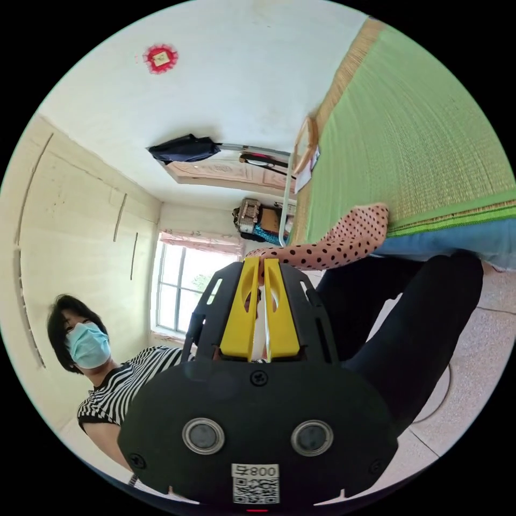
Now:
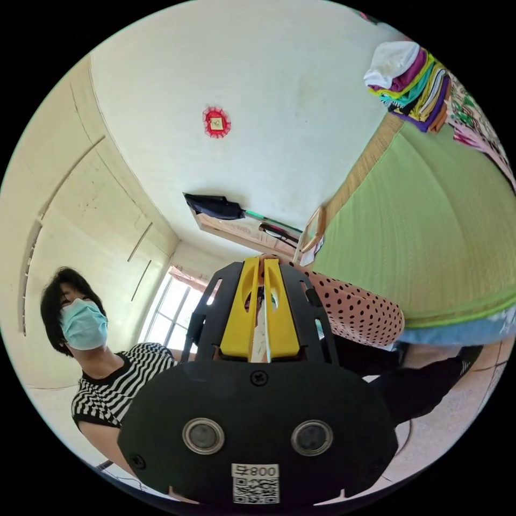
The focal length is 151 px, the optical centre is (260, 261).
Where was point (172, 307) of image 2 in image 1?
[173, 273]
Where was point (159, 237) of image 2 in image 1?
[138, 206]
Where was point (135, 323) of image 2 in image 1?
[141, 302]
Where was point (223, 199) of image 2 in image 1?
[191, 136]
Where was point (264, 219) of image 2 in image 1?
[243, 148]
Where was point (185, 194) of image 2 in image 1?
[149, 149]
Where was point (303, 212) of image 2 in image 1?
[289, 129]
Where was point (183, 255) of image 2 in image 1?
[169, 216]
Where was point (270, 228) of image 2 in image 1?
[252, 156]
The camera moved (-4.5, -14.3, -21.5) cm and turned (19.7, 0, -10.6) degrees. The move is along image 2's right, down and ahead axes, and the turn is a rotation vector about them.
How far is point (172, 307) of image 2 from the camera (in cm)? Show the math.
Same point in image 1: (173, 273)
Lens distortion: too large to triangulate
Depth: about 321.2 cm
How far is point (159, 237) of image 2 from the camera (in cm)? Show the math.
Same point in image 1: (138, 206)
Lens distortion: too large to triangulate
Depth: about 276.4 cm
